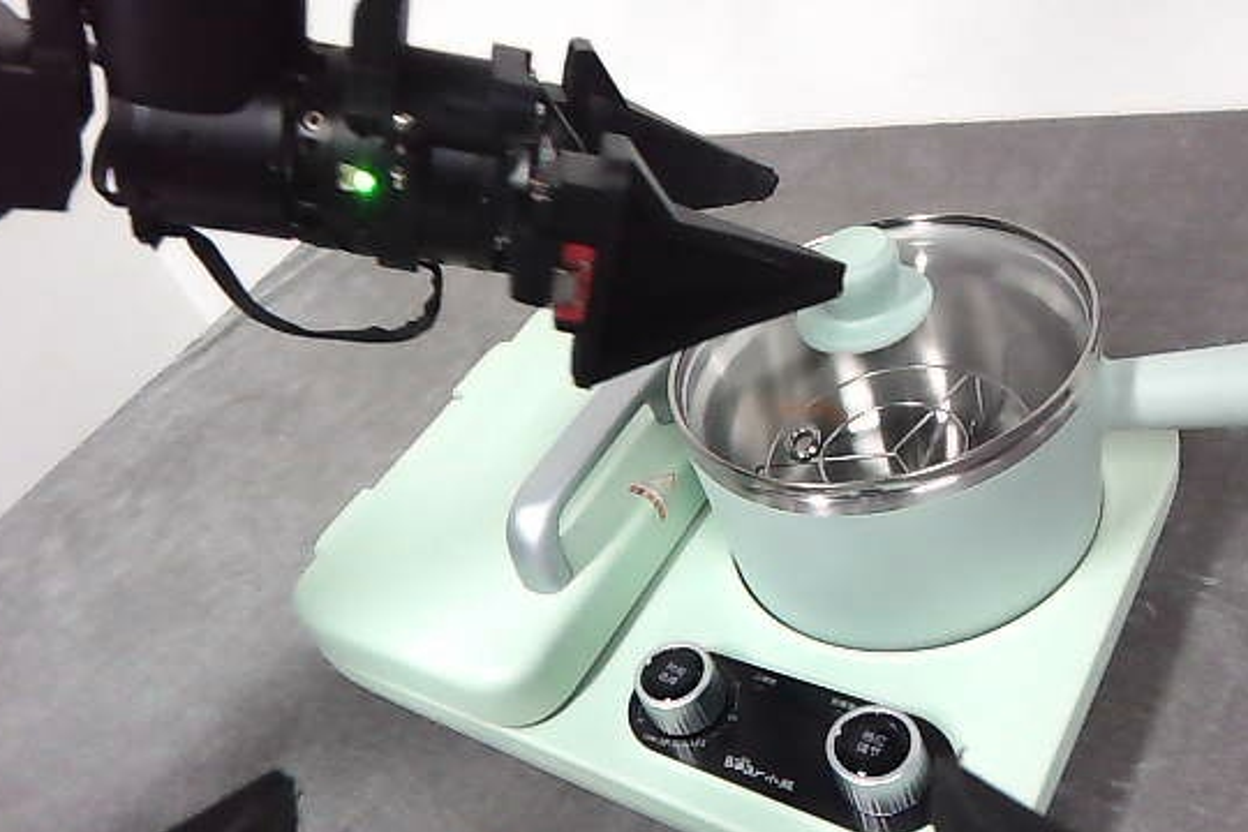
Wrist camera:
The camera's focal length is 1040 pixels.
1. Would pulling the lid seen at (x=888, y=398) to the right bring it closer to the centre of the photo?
no
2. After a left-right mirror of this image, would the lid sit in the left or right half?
left
